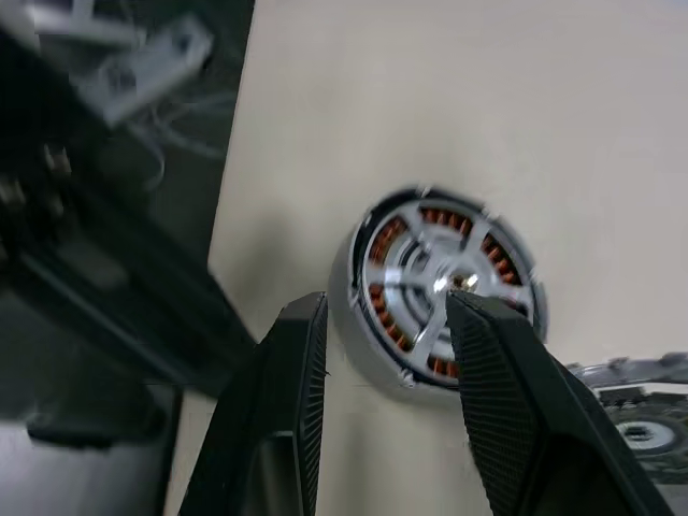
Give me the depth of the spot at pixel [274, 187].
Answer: 7.7 inches
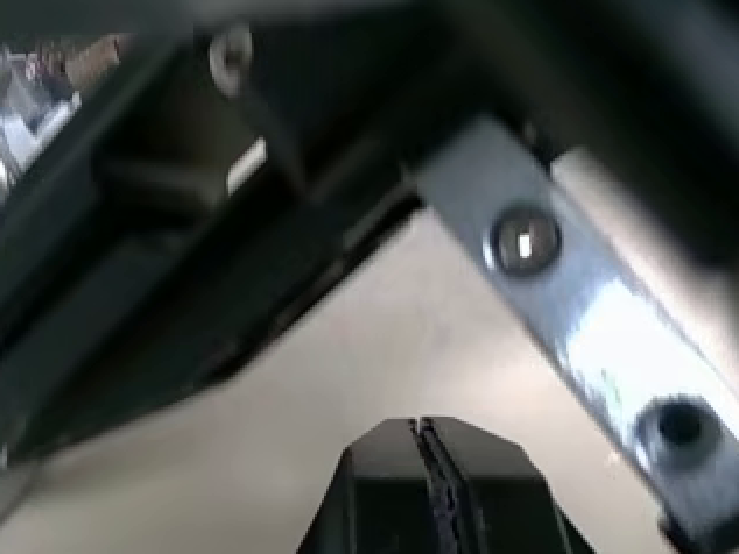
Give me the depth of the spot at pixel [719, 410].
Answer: 2.8 inches
